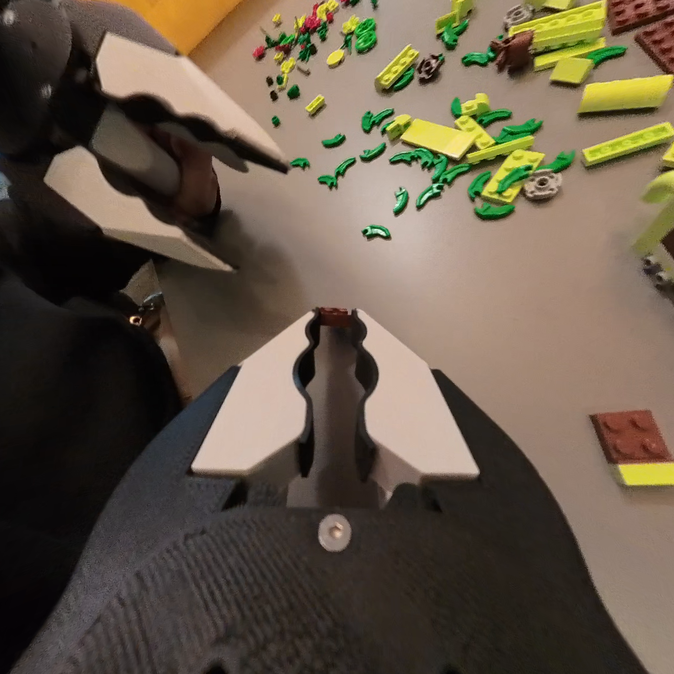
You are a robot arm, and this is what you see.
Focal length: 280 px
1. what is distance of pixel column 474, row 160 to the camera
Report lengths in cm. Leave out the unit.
16.3
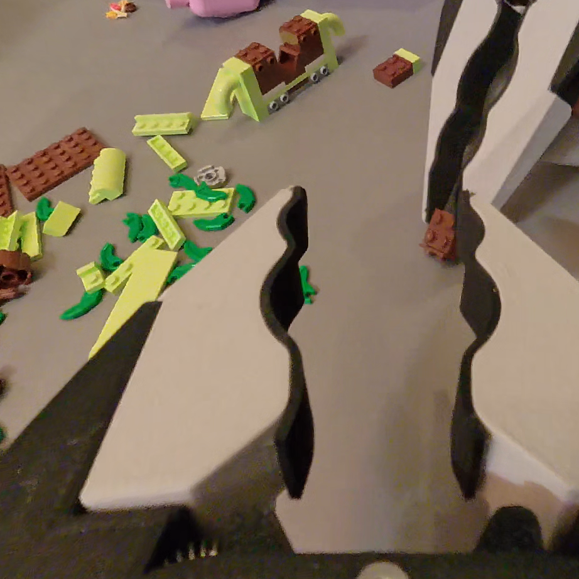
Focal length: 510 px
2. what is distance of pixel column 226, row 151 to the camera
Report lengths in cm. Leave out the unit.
28.3
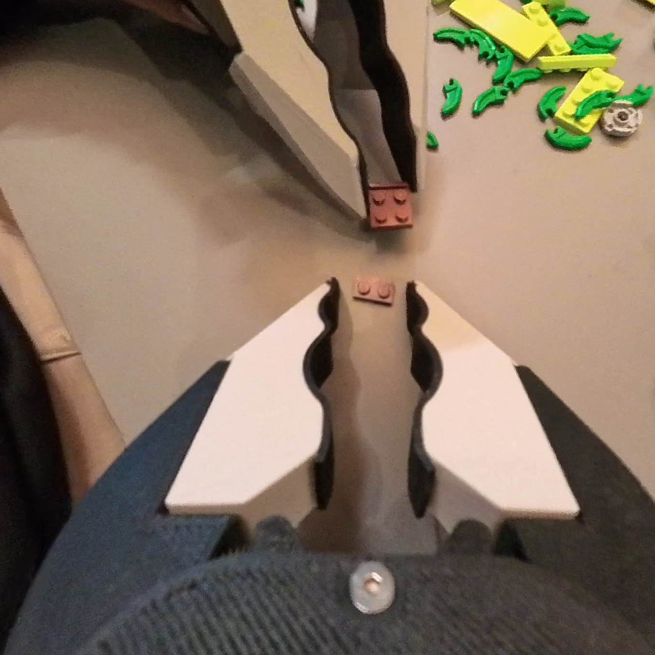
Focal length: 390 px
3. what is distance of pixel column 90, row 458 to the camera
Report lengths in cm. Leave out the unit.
17.8
